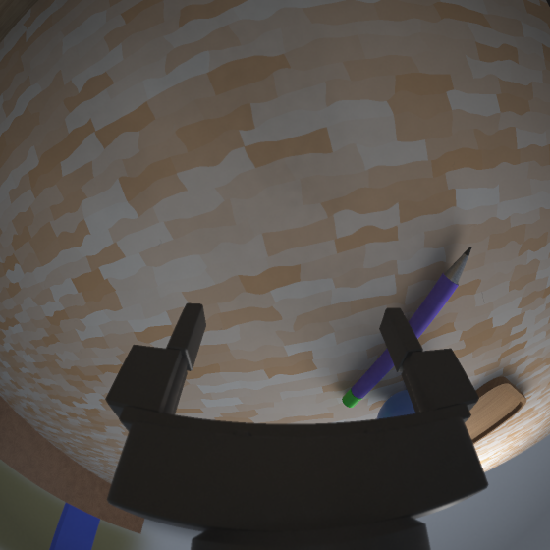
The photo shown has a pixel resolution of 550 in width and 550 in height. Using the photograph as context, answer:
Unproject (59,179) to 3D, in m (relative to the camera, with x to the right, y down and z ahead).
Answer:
(-0.132, -0.059, 0.115)

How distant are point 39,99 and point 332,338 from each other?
0.247m

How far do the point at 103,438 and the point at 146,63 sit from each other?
1.537 ft

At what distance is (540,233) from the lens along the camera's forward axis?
11.7 cm

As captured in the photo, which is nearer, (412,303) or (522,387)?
(412,303)

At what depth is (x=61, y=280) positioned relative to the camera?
0.151 m

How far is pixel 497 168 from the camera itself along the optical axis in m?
0.103

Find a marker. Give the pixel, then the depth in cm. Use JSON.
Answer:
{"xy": [416, 323], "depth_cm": 14.3}

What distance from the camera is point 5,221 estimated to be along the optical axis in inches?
5.01

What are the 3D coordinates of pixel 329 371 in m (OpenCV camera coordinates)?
(0.040, 0.070, 0.179)

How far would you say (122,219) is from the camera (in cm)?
12.8

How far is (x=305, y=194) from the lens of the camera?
120 millimetres

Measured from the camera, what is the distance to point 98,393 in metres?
0.222

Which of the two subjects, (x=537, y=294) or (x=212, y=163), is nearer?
(x=212, y=163)

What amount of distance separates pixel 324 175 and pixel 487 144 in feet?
0.322

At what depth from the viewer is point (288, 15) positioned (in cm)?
7.7

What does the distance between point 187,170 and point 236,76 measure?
0.168ft

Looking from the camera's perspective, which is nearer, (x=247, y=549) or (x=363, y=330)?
(x=247, y=549)
